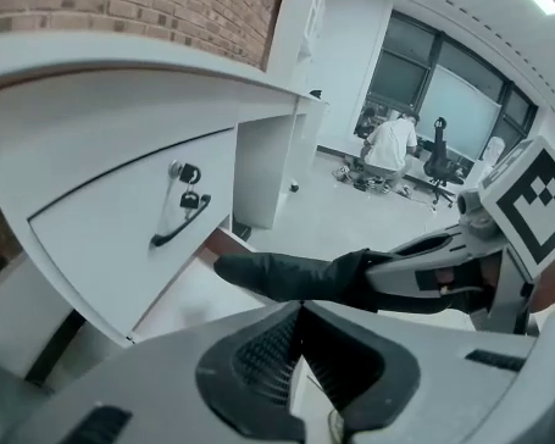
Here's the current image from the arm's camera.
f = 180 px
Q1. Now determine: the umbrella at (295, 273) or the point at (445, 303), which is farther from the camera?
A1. umbrella at (295, 273)

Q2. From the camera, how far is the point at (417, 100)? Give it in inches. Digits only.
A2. 83.9

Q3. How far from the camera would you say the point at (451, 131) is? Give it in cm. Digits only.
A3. 221.9

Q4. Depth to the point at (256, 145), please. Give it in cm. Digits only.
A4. 82.3

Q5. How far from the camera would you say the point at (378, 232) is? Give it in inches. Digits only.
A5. 51.9

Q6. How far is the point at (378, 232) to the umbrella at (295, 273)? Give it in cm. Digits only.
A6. 133.1

